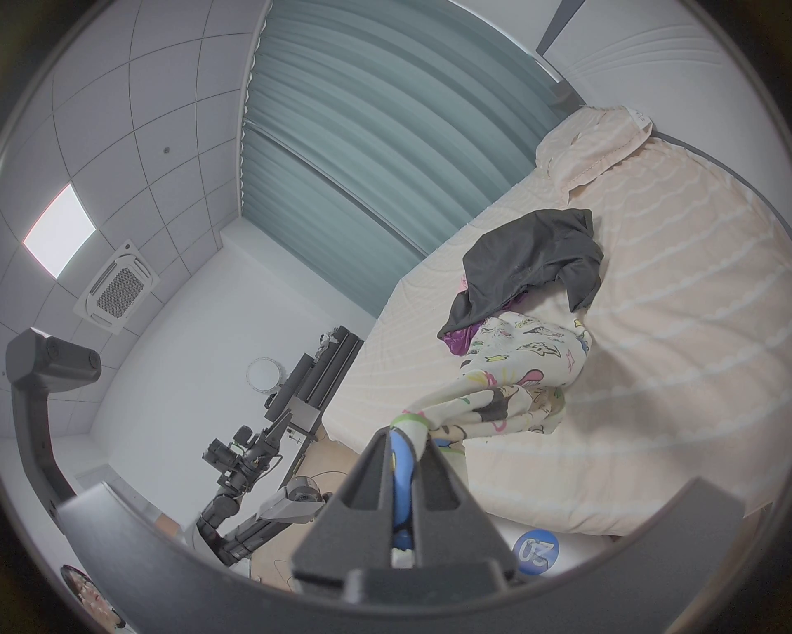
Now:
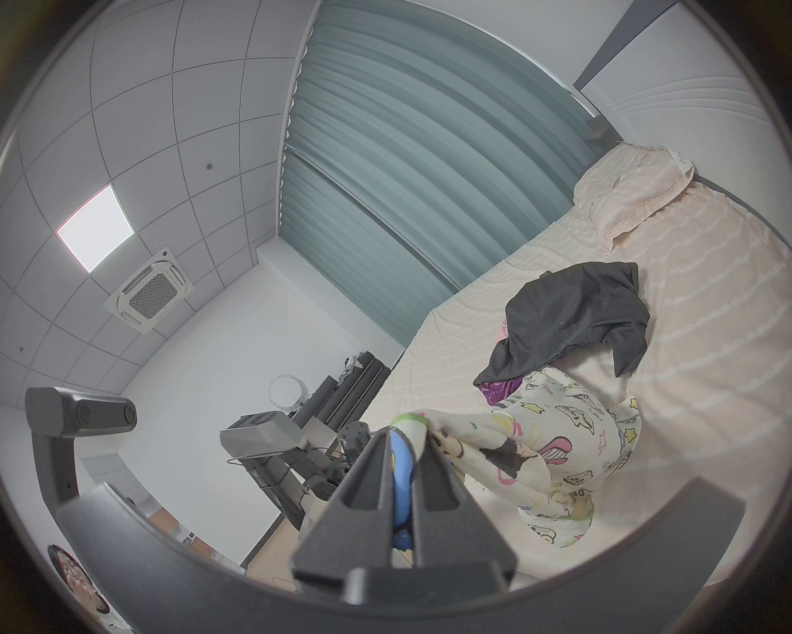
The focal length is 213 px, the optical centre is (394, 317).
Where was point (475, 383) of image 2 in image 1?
[439, 335]
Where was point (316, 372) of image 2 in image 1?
[292, 352]
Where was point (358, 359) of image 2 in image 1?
[332, 335]
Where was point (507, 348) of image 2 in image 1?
[466, 298]
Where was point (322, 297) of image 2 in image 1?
[291, 275]
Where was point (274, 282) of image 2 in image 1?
[241, 264]
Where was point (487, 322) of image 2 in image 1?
[451, 281]
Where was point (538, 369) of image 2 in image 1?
[496, 314]
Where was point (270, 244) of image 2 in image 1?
[233, 225]
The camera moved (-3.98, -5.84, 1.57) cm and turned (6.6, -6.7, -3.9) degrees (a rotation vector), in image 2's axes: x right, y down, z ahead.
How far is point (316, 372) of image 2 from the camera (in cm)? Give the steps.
Match in image 1: (292, 352)
Lens distortion: small
Corrected for the turn = (292, 352) rotated by (-6.6, 6.7, 3.9) degrees = (316, 369)
Shift in y = 369 − 372 = -3 px, too small to triangulate
Estimated depth ≈ 303.1 cm
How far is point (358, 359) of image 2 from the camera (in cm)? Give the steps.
Match in image 1: (332, 335)
Lens distortion: small
Corrected for the turn = (332, 335) rotated by (-6.6, 6.7, 3.9) degrees = (356, 356)
Shift in y = 356 − 359 = -3 px, too small to triangulate
Estimated depth ≈ 304.1 cm
